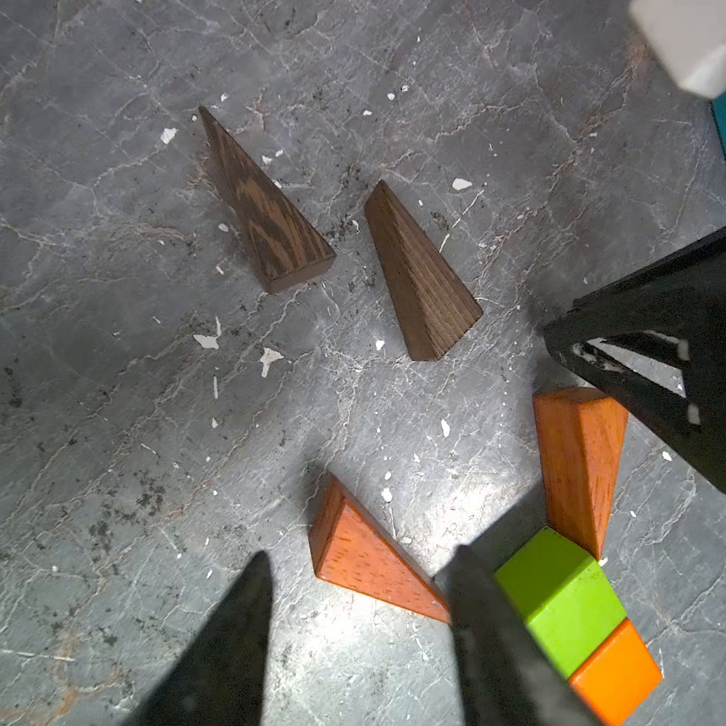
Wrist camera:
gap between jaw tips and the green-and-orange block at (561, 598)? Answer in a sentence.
From the fingertips, the distance to the green-and-orange block at (561, 598) comes to 0.100 metres.
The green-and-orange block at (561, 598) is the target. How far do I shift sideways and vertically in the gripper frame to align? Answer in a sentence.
Aligning the claw with the green-and-orange block at (561, 598) in the gripper's own frame takes 0.074 metres right and 0.058 metres down.
